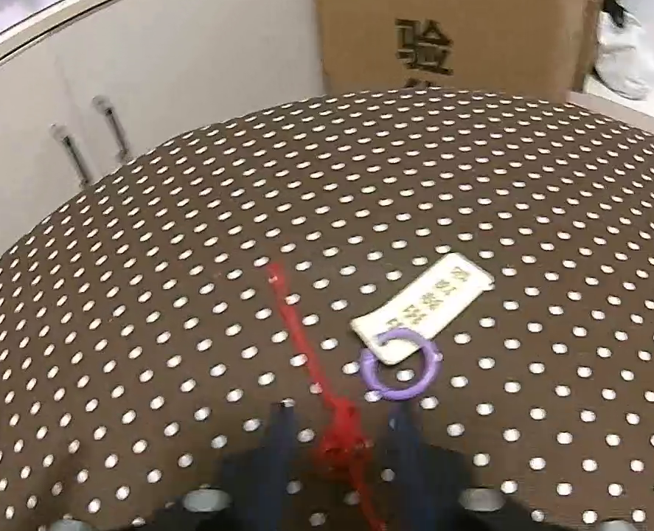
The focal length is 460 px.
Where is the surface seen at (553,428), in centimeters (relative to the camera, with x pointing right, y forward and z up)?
(6.8, 11.8, -4.8)

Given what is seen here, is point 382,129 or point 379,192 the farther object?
point 382,129

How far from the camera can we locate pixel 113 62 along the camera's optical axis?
515mm

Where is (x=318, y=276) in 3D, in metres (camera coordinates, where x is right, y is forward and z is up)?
(-0.003, 0.169, -0.004)

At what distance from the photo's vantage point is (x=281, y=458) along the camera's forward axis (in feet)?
0.303

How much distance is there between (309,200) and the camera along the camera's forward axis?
20.1 centimetres

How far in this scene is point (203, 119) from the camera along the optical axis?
2.273 ft

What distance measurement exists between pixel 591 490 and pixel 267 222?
159 mm

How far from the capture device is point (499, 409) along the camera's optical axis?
0.411ft

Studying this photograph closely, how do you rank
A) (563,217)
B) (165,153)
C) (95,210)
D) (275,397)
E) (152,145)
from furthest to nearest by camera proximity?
(152,145) → (165,153) → (95,210) → (563,217) → (275,397)

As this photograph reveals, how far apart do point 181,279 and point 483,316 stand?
116 millimetres

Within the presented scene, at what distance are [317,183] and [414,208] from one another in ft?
0.153

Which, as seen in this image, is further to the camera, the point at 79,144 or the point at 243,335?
the point at 79,144

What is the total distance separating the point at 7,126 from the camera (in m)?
0.424

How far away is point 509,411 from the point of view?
0.408 ft

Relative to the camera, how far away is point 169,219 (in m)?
0.202

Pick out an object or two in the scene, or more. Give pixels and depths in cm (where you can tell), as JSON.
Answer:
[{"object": "brown polka-dot round table", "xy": [636, 437], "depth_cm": 11.1}, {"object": "purple ring", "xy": [400, 372]}, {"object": "red string", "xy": [334, 422]}, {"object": "cream tag", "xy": [424, 302], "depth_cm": 15.5}]

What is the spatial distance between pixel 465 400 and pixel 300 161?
141 mm
